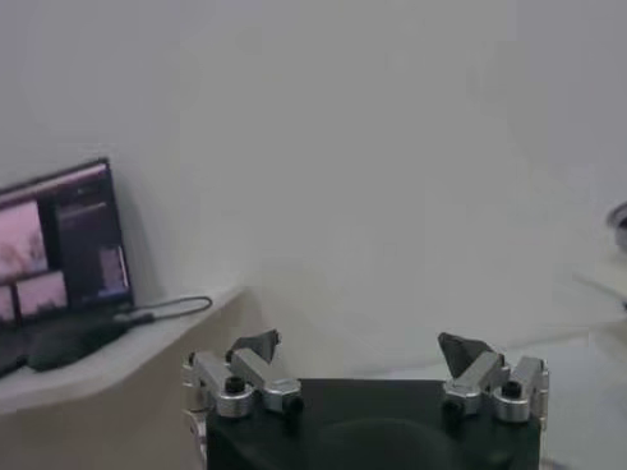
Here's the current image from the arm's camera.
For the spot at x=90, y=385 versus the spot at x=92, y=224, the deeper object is the spot at x=92, y=224.
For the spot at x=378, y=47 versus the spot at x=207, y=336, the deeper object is the spot at x=207, y=336.
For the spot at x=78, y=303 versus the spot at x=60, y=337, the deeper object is the spot at x=78, y=303.
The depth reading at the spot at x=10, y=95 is eighty centimetres.
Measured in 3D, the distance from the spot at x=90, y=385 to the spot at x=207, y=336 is thirty-seven centimetres.
